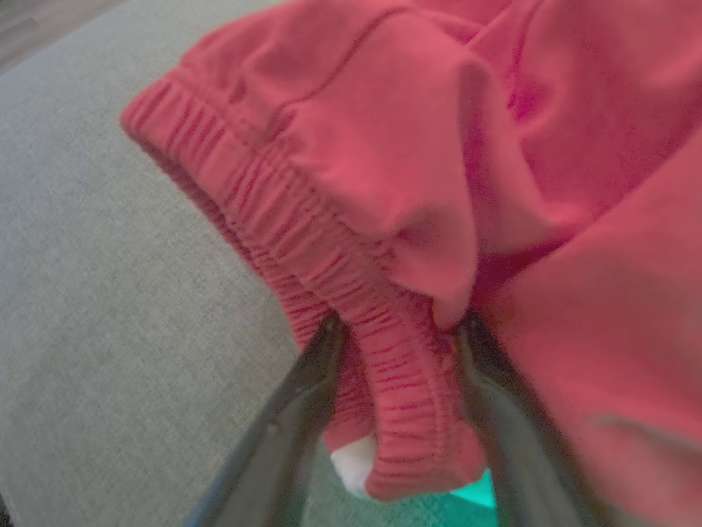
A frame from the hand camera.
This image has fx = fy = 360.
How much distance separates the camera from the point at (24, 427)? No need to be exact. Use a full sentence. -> The point at (24, 427) is at a depth of 6 in.
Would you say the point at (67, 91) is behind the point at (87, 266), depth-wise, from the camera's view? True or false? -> True.
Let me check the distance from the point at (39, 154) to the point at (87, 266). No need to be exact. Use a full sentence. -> The straight-line distance between the point at (39, 154) and the point at (87, 266) is 5 in.
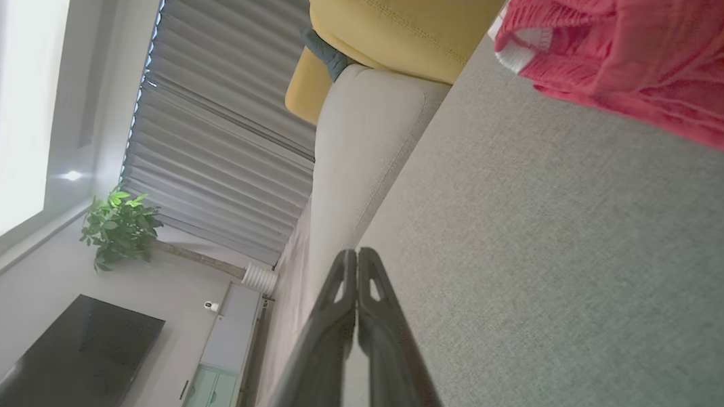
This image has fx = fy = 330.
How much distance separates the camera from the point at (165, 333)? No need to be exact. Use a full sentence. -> The point at (165, 333) is at a depth of 109 in.
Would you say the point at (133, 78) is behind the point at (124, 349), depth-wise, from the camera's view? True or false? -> True.
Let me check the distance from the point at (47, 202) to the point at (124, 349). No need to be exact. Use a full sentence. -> The straight-line distance between the point at (47, 202) and the point at (124, 349) is 72 in.
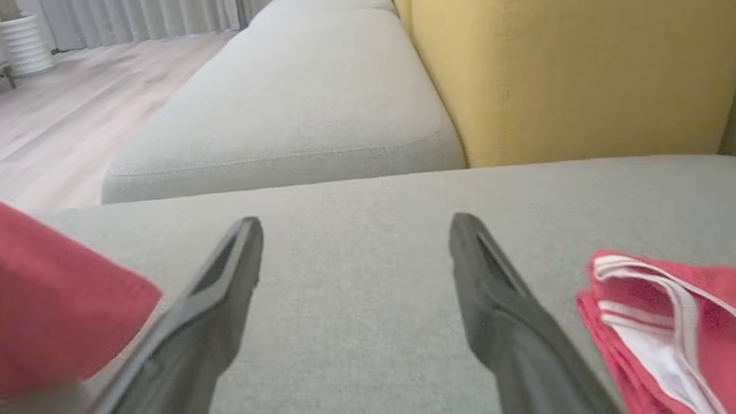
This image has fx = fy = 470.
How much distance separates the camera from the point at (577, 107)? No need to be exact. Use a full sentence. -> The point at (577, 107) is at a depth of 22 in.
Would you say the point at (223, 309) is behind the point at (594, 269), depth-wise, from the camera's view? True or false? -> False.
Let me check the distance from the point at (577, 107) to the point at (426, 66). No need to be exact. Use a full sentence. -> The straight-line distance between the point at (577, 107) and the point at (426, 66) is 22 in.
